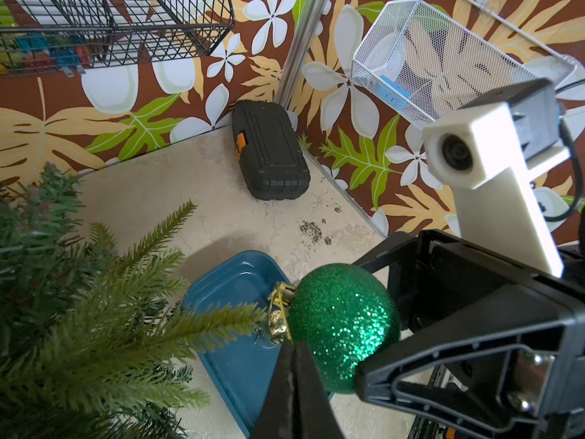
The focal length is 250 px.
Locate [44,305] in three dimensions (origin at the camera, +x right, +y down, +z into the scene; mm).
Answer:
(-123, 40, 123)

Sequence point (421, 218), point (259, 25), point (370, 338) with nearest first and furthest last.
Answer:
1. point (370, 338)
2. point (259, 25)
3. point (421, 218)

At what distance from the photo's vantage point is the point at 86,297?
5.19 inches

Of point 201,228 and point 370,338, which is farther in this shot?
point 201,228

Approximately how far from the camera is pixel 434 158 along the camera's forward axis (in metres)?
0.134

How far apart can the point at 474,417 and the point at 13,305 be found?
8.47 inches

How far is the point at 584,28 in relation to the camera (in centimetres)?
32.5

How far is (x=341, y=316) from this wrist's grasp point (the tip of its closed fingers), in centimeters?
2.6

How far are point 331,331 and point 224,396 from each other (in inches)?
11.21

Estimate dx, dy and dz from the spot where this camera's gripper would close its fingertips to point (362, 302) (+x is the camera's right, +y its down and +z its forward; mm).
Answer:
(31, -15, 14)

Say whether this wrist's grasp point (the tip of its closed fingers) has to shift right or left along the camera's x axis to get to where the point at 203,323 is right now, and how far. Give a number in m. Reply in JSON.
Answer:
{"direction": "left", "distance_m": 0.045}

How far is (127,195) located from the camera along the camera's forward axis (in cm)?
45.6

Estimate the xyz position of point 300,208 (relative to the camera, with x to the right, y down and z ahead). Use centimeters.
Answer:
(2.0, -2.4, 58.9)

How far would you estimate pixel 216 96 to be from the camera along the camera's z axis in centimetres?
55.7

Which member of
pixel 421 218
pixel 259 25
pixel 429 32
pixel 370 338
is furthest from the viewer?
pixel 421 218

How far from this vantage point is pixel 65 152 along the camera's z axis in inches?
16.20

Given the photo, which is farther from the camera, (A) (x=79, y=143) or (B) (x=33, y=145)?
(A) (x=79, y=143)

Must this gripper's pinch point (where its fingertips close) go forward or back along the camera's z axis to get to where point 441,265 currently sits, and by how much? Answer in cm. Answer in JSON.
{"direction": "forward", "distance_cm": 5.6}

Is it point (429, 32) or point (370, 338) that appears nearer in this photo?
point (370, 338)

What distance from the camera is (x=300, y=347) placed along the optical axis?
0.088m

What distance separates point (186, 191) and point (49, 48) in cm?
30.8

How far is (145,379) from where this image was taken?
138 millimetres

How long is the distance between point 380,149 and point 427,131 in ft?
1.685

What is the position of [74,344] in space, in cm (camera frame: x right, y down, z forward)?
(-10.7, 5.8, 12.2)

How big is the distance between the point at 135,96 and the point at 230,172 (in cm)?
21.6

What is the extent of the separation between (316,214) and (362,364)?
502 millimetres

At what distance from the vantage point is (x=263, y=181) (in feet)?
1.664
